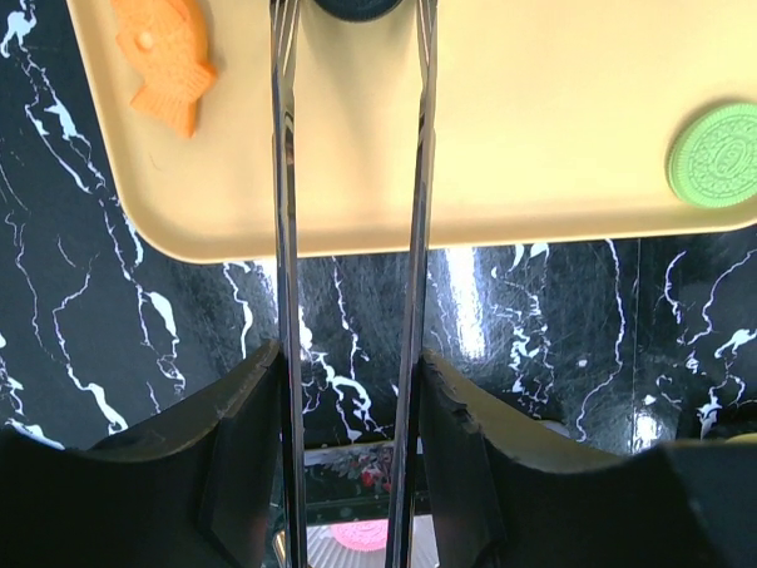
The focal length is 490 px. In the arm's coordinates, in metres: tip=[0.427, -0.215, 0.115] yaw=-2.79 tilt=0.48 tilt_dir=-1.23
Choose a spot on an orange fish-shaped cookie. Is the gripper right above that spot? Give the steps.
Orange fish-shaped cookie: at (162, 38)
Going straight down, the gripper lands at: (353, 254)
Error right in the image ≈ -0.076 m
Error up in the image ≈ 0.095 m
Image right, in the arm's axes = (cos(yaw), sin(yaw)) = (cos(-2.79), sin(-2.79)) = (-0.939, -0.344)
Image up, in the arm's axes = (-sin(yaw), cos(yaw)) = (0.344, -0.939)
Move = error right × image right + error up × image up = -0.076 × (-0.939, -0.344) + 0.095 × (0.344, -0.939) = (0.104, -0.063) m
Target = tip + move = (0.427, -0.215) + (0.104, -0.063) = (0.531, -0.278) m
Length of the move = √(0.104² + (-0.063)²) = 0.122 m
Lined up (within 0.02 m)? 0.122 ≥ 0.02, so no
